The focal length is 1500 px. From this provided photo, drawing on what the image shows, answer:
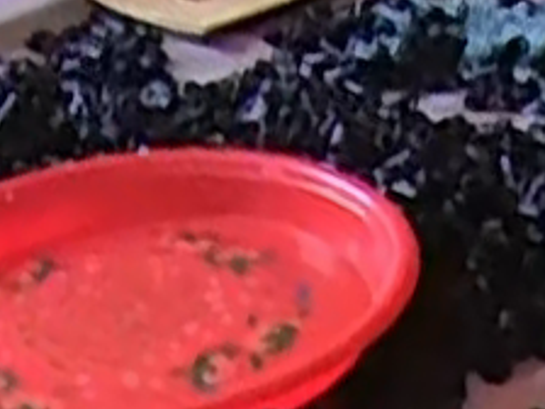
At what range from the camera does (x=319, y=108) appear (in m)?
0.830

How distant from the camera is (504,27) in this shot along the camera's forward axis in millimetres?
1029

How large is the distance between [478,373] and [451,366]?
0.041 ft

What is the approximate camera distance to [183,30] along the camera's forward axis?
106.9cm

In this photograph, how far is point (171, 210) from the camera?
0.757m

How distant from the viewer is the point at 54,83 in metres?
0.944

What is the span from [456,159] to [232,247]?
130 millimetres

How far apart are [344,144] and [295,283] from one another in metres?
0.122

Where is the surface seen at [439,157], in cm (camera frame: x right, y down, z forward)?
(8.6, -2.4, 77.8)

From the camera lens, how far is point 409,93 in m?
0.968

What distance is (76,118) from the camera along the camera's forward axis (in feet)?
2.905

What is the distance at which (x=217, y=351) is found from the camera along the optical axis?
64.2 centimetres

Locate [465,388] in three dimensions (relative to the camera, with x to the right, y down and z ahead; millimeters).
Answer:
(85, 81, 657)

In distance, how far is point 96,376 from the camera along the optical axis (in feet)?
2.092

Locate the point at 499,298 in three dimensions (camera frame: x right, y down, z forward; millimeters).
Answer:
(104, 43, 688)
